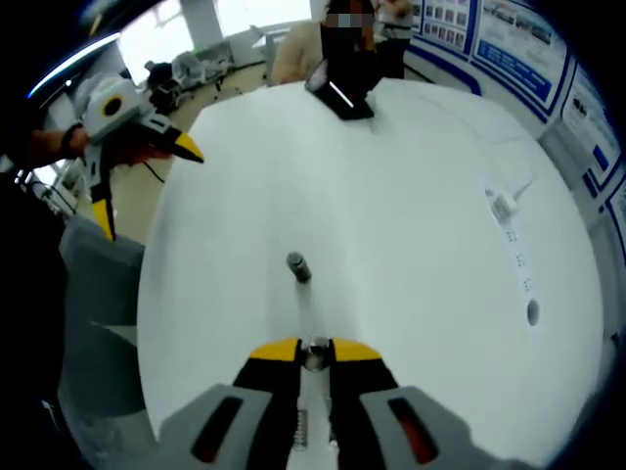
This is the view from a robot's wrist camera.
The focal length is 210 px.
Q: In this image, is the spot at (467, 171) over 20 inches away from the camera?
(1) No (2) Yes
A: 1
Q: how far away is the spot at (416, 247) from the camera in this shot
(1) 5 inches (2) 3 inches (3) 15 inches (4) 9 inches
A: 4
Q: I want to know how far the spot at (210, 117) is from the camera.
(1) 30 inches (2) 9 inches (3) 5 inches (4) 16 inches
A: 4
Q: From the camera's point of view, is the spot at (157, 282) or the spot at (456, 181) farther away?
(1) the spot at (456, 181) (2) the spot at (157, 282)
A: 1
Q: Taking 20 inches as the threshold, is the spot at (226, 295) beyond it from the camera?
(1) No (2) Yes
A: 1
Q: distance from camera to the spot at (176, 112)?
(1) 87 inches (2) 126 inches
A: 1
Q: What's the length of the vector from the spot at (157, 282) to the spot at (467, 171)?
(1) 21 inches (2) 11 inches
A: 1
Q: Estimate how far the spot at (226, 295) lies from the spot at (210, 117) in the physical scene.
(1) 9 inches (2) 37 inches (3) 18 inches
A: 3
